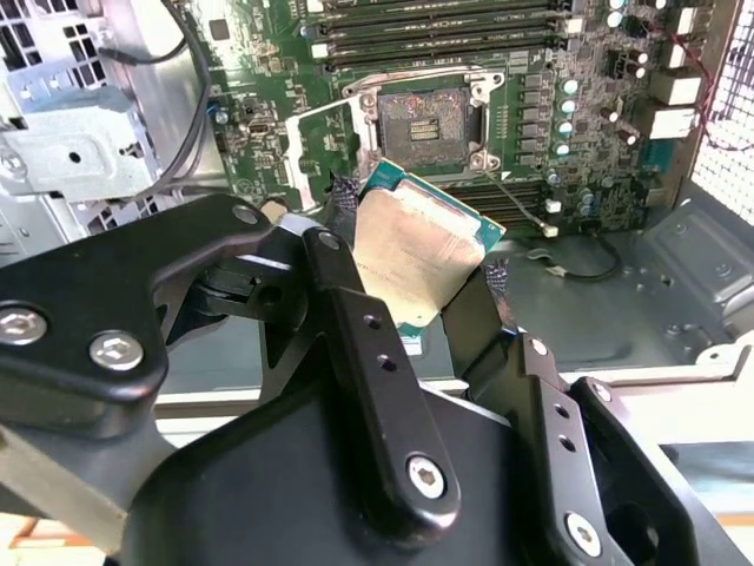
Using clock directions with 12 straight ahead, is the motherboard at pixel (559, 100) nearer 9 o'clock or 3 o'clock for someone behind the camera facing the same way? 3 o'clock
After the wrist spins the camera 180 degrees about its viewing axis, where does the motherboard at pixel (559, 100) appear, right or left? Left
